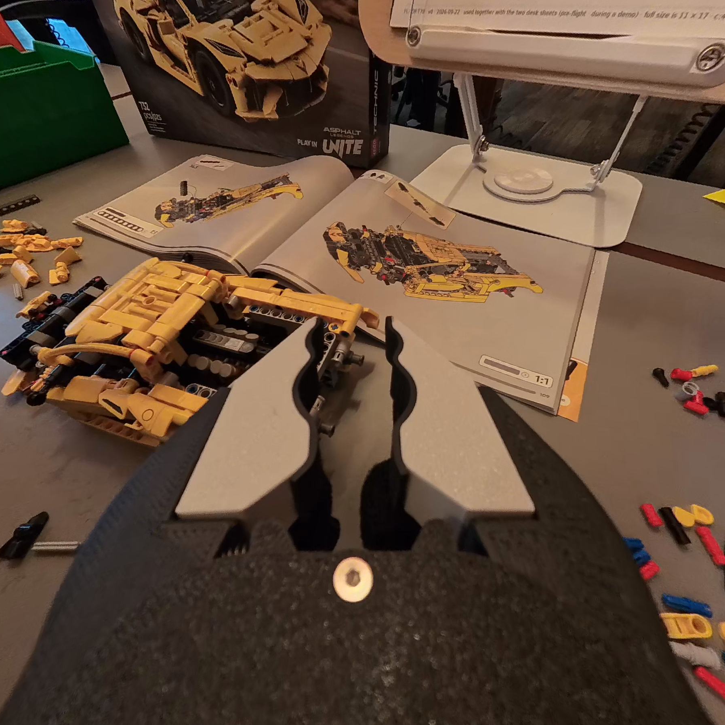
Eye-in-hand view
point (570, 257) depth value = 29.3 cm.
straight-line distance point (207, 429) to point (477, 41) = 31.3 cm.
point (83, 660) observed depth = 4.6 cm.
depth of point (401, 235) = 30.0 cm.
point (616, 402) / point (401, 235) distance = 21.1 cm.
